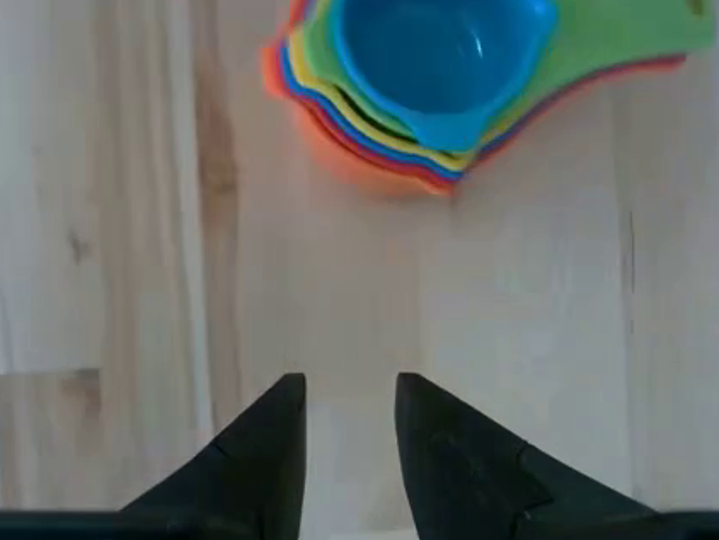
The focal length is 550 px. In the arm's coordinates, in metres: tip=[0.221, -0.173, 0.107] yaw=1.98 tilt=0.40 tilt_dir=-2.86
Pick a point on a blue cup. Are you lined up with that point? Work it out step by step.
Blue cup: at (437, 50)
Where the gripper would land: (317, 365)
Gap right in the image ≈ 0.035 m
Gap up in the image ≈ 0.105 m
Image right, in the arm's axes = (cos(yaw), sin(yaw)) = (cos(1.98), sin(1.98)) = (-0.398, 0.917)
Image up, in the arm's axes = (-sin(yaw), cos(yaw)) = (-0.917, -0.398)
Move = gap right × image right + gap up × image up = 0.035 × (-0.398, 0.917) + 0.105 × (-0.917, -0.398) = (-0.110, -0.010) m
New position = tip + move = (0.221, -0.173) + (-0.110, -0.010) = (0.111, -0.183) m
Length of the move = √((-0.110)² + (-0.010)²) = 0.110 m
Lined up (within 0.02 m)? 0.110 ≥ 0.02, so no
